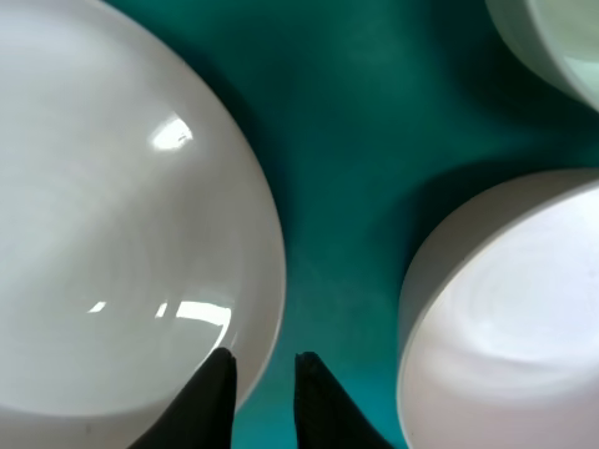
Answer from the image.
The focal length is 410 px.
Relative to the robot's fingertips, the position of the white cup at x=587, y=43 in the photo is higher.
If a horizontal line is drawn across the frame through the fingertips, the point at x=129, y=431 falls below it.
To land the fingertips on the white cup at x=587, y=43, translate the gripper 9.8cm right, 6.8cm up and 6.3cm forward.
